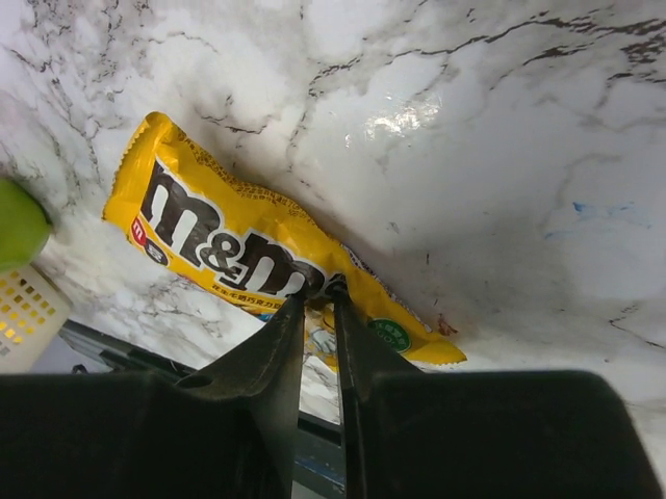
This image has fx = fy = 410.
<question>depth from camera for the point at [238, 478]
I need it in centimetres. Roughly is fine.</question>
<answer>Looks like 6 centimetres.</answer>
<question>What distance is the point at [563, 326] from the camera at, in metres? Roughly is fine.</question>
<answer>Estimated at 0.11 metres.</answer>
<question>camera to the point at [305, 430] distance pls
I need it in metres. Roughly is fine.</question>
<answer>0.31 metres.</answer>
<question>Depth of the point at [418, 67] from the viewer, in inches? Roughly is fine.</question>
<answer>About 4 inches.</answer>
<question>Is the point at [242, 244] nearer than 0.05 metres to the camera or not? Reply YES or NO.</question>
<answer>NO</answer>
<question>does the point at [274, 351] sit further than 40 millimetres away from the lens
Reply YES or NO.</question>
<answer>YES</answer>
